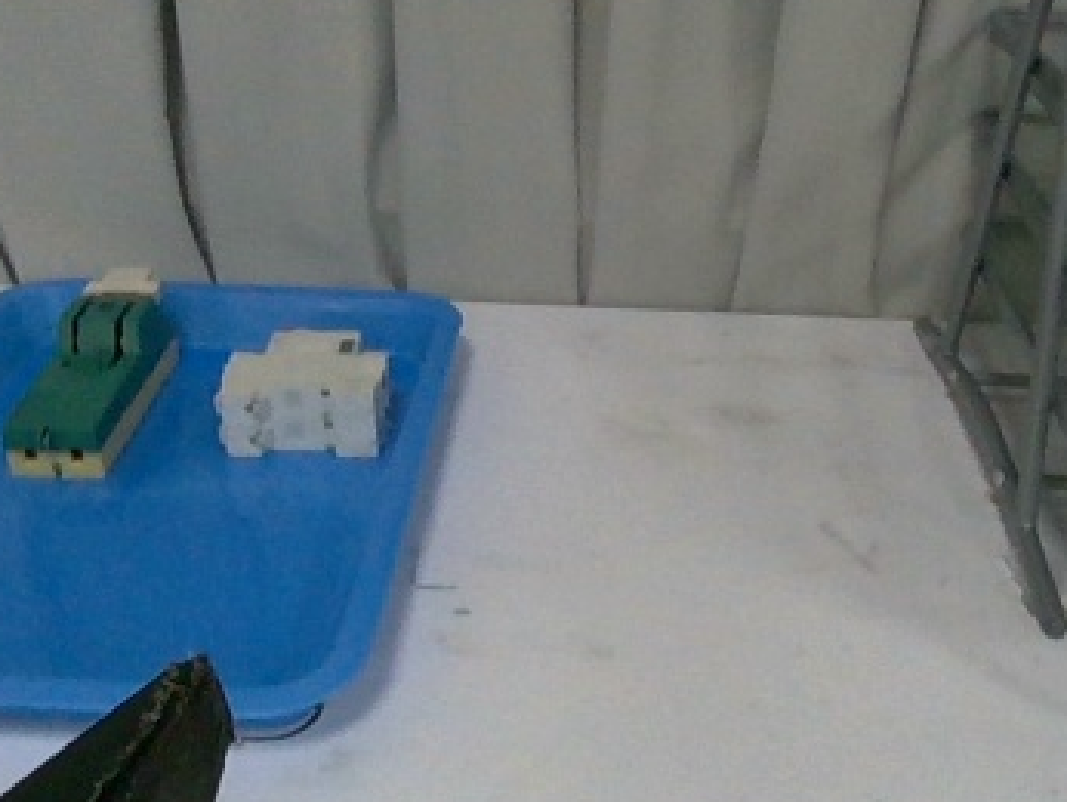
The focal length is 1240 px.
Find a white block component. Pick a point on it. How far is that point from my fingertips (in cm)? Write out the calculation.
Where the fingertips would meet: pixel (702, 675), depth ≈ 10.2 cm
White block component: pixel (306, 402), depth ≈ 57.2 cm
Forward = object depth - fingertip depth = 57.2 - 10.2 = 47.0 cm
Right of the fingertips ≈ -14.2 cm
Down from the fingertips ≈ -2.8 cm
Straight-line distance = √(forward² + right² + down²) = √(47.0² + (-14.2)² + (-2.8)²) = 49.2 cm
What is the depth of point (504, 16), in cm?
62.7
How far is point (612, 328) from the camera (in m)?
0.726
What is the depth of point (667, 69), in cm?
64.9
